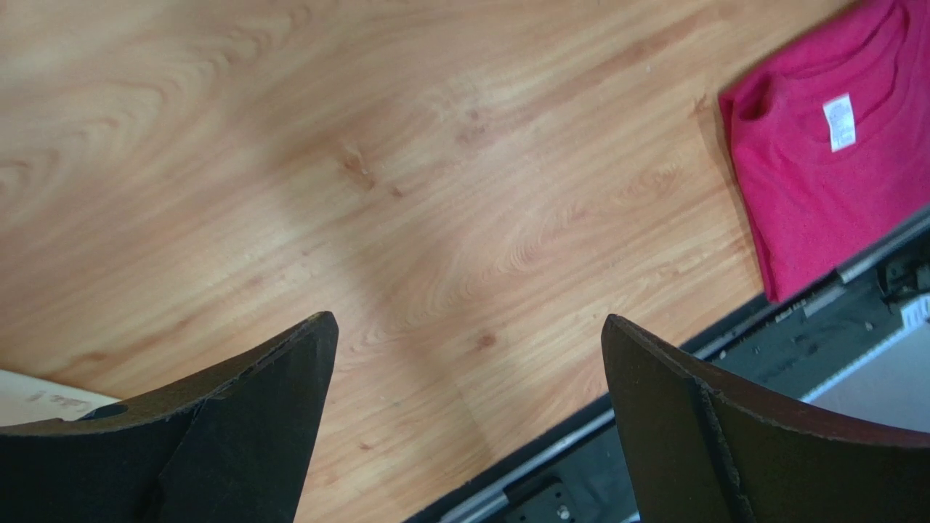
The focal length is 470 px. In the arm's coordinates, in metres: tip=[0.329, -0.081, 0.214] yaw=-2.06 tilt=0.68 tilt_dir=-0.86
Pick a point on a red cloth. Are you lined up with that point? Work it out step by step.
Red cloth: at (828, 198)
Where the gripper would land, going straight down: (390, 223)
Error right in the image ≈ 0.404 m
Error up in the image ≈ 0.013 m
Image right, in the arm's axes = (cos(yaw), sin(yaw)) = (cos(-2.06), sin(-2.06)) = (-0.470, -0.883)
Image up, in the arm's axes = (-sin(yaw), cos(yaw)) = (0.883, -0.470)
Move = error right × image right + error up × image up = 0.404 × (-0.470, -0.883) + 0.013 × (0.883, -0.470) = (-0.178, -0.363) m
Target = tip + move = (0.329, -0.081) + (-0.178, -0.363) = (0.151, -0.444) m
Distance to move = √((-0.178)² + (-0.363)²) = 0.404 m
Lined up (within 0.02 m)? 0.404 ≥ 0.02, so no
